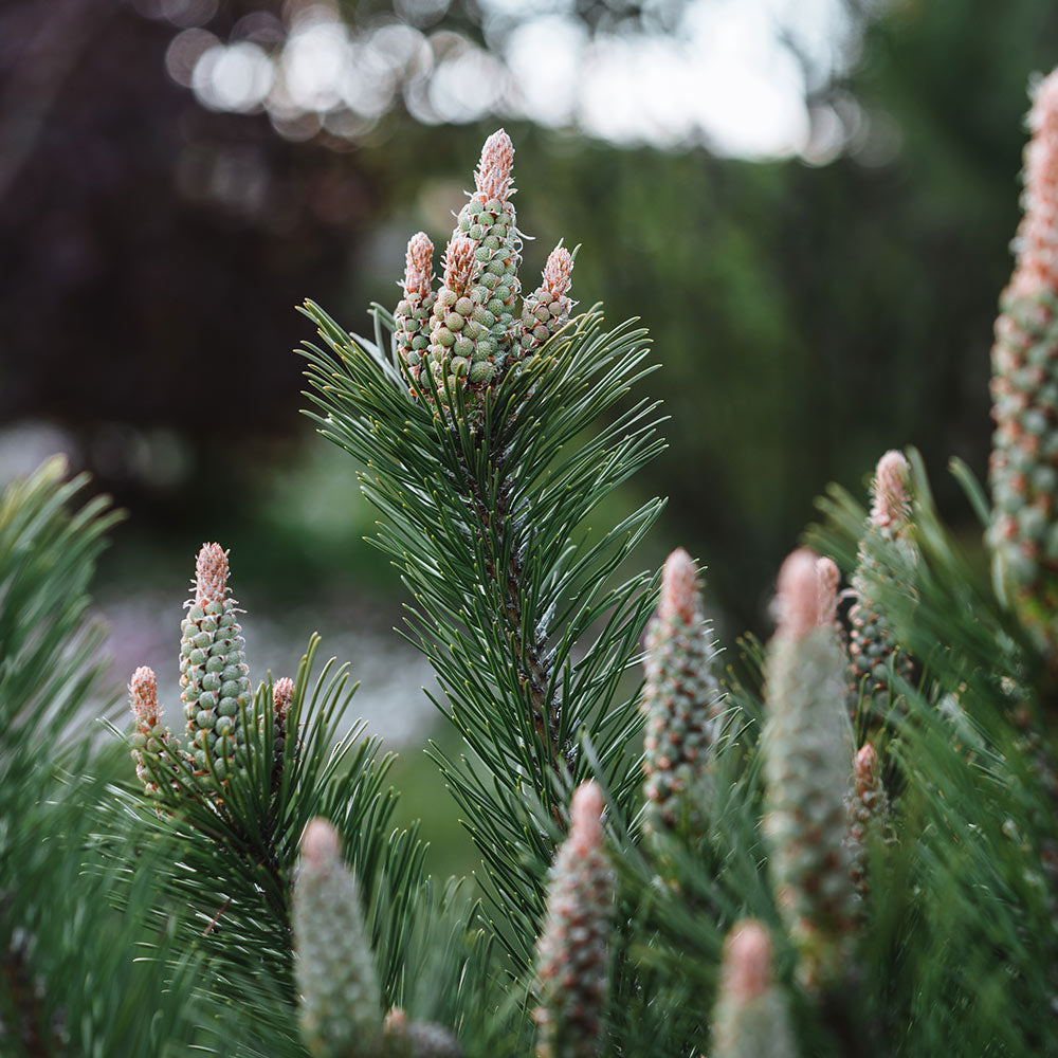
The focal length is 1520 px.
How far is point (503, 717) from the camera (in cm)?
30.1
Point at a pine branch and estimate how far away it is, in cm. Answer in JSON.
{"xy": [512, 568], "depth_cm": 30.7}
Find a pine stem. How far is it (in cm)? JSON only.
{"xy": [521, 646], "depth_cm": 30.4}
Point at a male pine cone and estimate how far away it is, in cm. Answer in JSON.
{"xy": [808, 773], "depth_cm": 21.2}
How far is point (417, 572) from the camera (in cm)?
30.9
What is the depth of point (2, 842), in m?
0.244
